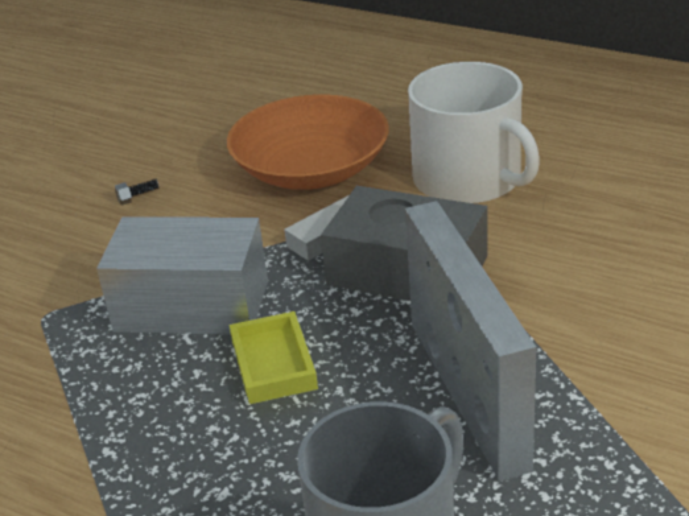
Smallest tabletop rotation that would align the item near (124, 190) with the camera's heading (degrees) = 68 deg
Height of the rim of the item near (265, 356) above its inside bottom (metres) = 0.010 metres
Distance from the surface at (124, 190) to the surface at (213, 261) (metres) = 0.206 metres
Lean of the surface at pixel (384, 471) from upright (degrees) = 0 deg
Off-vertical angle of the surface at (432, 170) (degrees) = 0 deg
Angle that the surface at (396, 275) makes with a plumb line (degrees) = 0 deg
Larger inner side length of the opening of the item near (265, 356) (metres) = 0.061 metres
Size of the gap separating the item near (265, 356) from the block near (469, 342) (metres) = 0.079 metres
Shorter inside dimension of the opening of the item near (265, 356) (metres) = 0.038 metres
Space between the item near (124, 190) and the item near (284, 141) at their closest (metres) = 0.067 metres
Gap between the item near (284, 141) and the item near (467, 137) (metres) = 0.020 metres
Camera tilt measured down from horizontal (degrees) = 35 deg
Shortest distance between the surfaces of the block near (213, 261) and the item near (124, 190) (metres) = 0.108 metres
